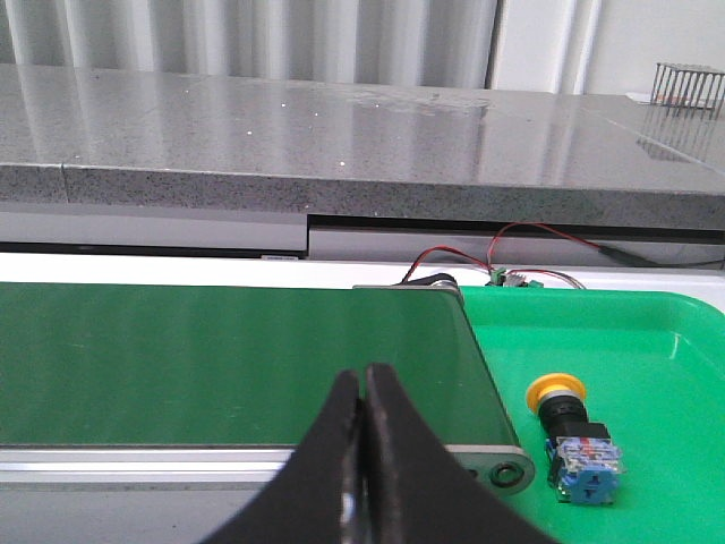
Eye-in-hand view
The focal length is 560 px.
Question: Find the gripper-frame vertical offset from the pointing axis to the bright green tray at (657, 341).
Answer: Go 15.9 cm down.

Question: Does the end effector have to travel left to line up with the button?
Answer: No.

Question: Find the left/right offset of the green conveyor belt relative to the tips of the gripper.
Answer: Estimate: 7.9 cm to the left.

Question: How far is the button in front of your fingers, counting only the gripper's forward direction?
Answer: About 17.2 cm along the axis.

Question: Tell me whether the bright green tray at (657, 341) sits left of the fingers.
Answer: No.

